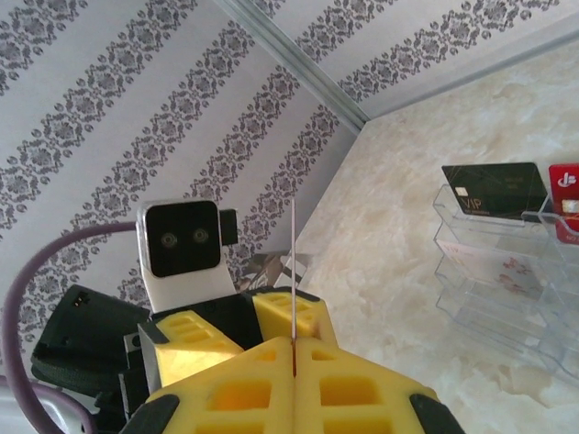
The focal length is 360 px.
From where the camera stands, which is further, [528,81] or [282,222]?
[282,222]

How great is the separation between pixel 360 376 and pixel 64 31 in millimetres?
791

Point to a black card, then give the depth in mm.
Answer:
(492,189), 285 mm

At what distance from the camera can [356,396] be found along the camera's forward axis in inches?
2.81

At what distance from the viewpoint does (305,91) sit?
0.851 meters

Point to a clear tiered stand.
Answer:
(489, 318)

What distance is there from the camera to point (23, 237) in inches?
23.92

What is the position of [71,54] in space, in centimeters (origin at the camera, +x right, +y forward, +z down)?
(-39.2, 64.4, -29.1)

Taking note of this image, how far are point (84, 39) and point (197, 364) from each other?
28.66 inches

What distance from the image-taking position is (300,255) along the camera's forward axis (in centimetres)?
70.6

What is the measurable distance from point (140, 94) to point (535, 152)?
656 mm

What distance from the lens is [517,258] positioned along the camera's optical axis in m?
0.260

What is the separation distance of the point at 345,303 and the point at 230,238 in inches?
12.88

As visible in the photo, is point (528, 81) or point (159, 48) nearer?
point (528, 81)

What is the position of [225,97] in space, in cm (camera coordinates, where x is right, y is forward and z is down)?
(-13.6, 76.8, -25.3)

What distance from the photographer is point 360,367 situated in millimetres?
73

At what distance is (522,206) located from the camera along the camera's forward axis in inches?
10.60

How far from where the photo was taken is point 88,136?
65.5cm

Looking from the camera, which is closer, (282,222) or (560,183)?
(560,183)
